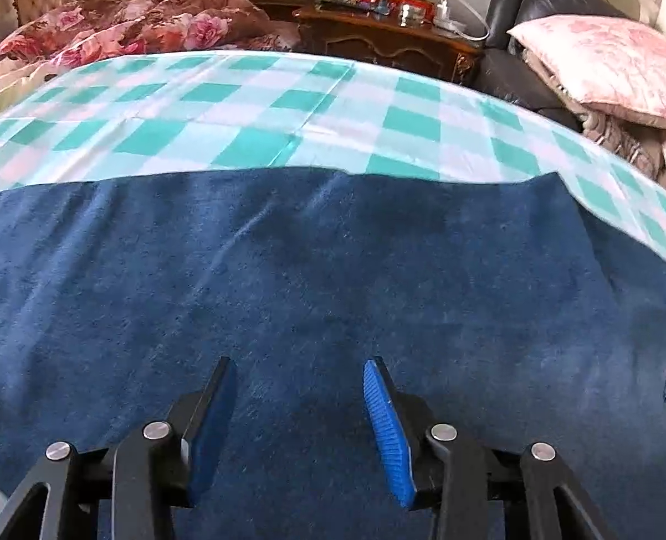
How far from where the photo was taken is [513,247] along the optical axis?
18.8 cm

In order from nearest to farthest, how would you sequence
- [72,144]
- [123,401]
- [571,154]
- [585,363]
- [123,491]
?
[123,491] → [123,401] → [585,363] → [72,144] → [571,154]

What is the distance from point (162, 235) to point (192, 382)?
88 mm

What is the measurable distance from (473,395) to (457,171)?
0.621 ft

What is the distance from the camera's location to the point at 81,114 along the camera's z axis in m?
0.31

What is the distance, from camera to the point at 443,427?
0.240ft

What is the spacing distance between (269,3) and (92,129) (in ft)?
3.85

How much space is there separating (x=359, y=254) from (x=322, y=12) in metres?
1.00

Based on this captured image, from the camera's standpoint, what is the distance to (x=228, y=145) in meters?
0.26

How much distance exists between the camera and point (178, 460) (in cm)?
6.1

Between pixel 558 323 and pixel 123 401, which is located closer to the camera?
pixel 123 401

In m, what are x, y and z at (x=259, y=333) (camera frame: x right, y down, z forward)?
(-0.031, 0.027, 0.145)

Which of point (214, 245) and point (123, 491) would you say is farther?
point (214, 245)

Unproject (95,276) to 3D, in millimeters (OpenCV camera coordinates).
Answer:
(-129, 3, 155)

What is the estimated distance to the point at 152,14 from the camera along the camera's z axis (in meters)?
0.73

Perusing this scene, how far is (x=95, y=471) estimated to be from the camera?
5.5 cm

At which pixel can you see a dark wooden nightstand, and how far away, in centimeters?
(388, 37), 83.2 centimeters

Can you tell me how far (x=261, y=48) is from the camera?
2.789ft
